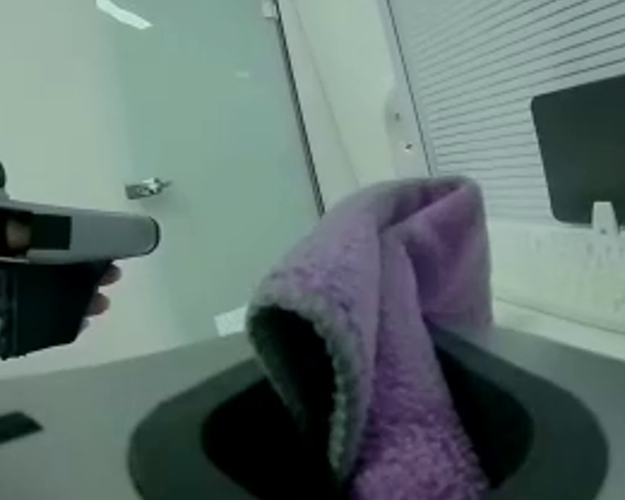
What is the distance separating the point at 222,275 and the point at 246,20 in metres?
1.32

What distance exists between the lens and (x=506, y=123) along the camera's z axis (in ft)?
2.13

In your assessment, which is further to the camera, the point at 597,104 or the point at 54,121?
the point at 54,121

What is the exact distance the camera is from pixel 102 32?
1.52 meters

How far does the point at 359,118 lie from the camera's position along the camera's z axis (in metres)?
2.03

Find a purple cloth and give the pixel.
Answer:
(385, 354)

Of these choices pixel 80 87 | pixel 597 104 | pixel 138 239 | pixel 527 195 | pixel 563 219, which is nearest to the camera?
pixel 138 239

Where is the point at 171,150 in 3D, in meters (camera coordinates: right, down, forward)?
(-0.709, -0.463, 1.731)

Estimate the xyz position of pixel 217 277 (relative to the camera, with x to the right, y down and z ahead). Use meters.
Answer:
(-0.480, 0.149, 1.904)

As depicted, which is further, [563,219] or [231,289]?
[231,289]

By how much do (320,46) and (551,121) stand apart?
1727mm

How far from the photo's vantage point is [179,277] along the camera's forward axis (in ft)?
6.13

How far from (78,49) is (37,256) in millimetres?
1975

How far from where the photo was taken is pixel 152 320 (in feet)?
6.15

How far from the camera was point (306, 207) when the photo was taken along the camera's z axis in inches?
74.85

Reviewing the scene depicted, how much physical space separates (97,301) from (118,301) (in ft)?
5.93

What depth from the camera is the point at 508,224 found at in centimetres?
71.7

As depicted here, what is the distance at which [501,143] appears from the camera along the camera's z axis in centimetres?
68.1
